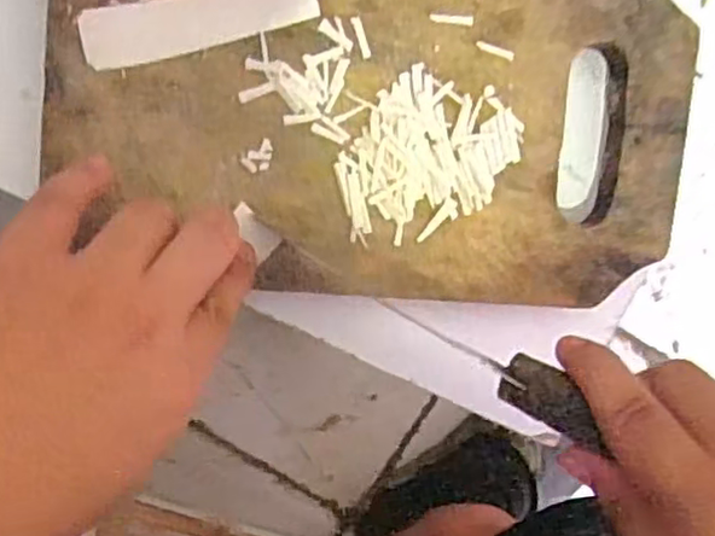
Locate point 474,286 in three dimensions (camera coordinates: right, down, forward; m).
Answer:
(0.051, 0.009, 0.356)

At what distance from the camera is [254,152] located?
0.326m

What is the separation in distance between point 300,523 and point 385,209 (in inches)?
18.17

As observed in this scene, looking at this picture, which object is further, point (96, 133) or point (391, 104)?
point (391, 104)

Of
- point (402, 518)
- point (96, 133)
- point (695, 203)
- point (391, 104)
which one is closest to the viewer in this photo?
point (96, 133)

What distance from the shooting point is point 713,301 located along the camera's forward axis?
2.628ft

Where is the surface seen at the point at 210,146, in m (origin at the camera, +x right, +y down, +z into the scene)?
(-0.063, -0.051, 0.322)

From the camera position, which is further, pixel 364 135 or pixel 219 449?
pixel 219 449

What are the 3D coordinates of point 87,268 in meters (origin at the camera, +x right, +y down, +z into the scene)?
(-0.088, 0.000, 0.239)

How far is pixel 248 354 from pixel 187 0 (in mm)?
417

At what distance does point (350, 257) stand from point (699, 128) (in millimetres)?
554

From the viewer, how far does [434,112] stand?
343mm

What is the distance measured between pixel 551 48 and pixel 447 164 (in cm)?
6.8

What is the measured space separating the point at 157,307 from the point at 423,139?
0.500ft

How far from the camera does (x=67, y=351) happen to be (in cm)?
21.9

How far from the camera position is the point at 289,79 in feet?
1.072

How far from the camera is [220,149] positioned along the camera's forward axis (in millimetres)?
323

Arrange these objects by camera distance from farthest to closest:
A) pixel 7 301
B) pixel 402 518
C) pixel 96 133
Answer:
pixel 402 518
pixel 96 133
pixel 7 301

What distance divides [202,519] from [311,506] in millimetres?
105

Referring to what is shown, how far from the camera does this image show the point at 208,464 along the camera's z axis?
2.254ft

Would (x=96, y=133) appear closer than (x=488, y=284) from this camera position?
Yes

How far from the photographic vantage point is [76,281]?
0.234 metres

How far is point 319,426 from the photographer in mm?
709
